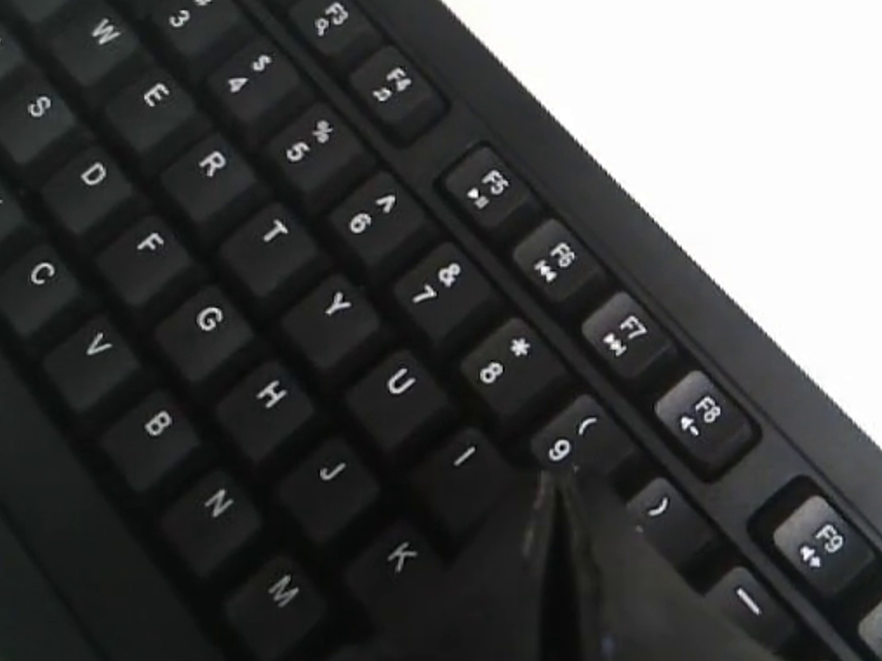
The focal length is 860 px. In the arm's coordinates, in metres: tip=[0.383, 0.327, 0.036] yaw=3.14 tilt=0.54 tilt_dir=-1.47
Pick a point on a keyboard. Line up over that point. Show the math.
Keyboard: at (253, 267)
Spot straight below the gripper: (560, 562)
Offset right in the picture ≈ -0.057 m
Offset up in the picture ≈ 0.053 m
Picture right, in the arm's axes = (cos(yaw), sin(yaw)) = (cos(3.14), sin(3.14)) = (-1.000, 0.002)
Picture up, in the arm's axes = (-sin(yaw), cos(yaw)) = (-0.002, -1.000)
Move = offset right × picture right + offset up × picture up = -0.057 × (-1.000, 0.002) + 0.053 × (-0.002, -1.000) = (0.057, -0.053) m
Target = tip + move = (0.383, 0.327) + (0.057, -0.053) = (0.440, 0.274) m
Distance to move = √(0.057² + (-0.053)²) = 0.078 m
Lined up before moving (within 0.02 m)? 0.078 ≥ 0.02, so no
